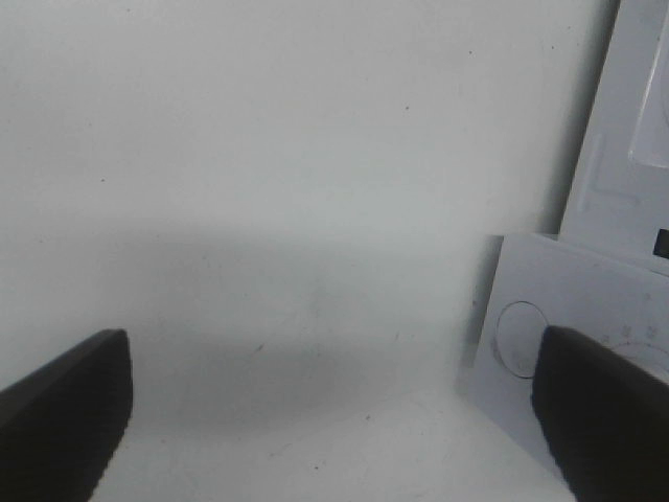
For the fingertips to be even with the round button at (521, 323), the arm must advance 0.116 metres.
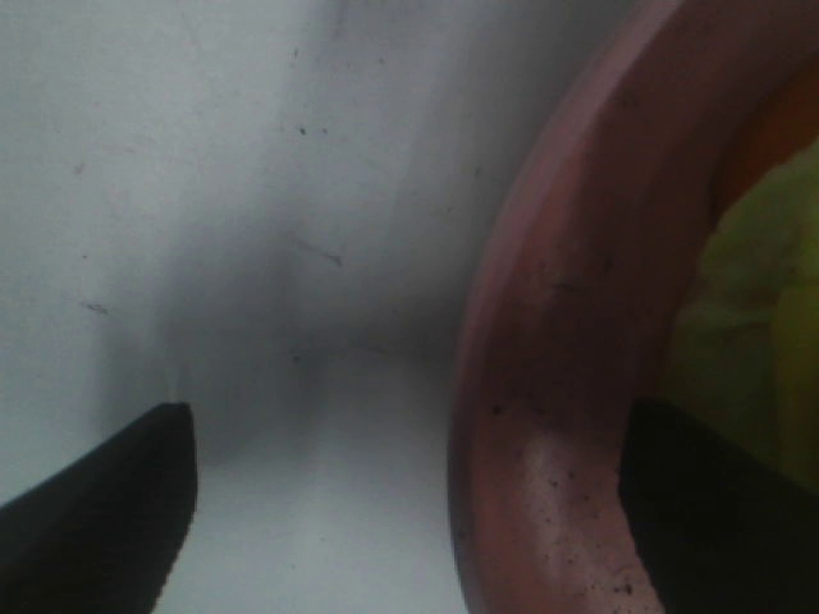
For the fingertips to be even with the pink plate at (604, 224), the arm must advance 0.011 metres.
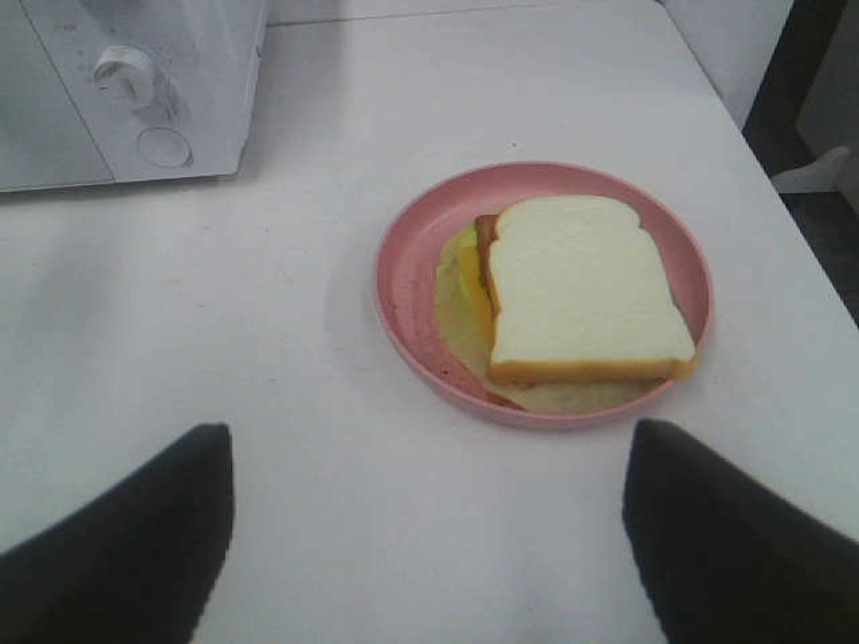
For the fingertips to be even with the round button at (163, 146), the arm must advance 0.397 metres.
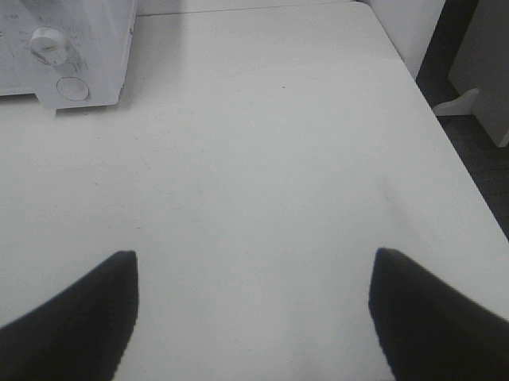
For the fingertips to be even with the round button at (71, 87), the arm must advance 0.384 metres.
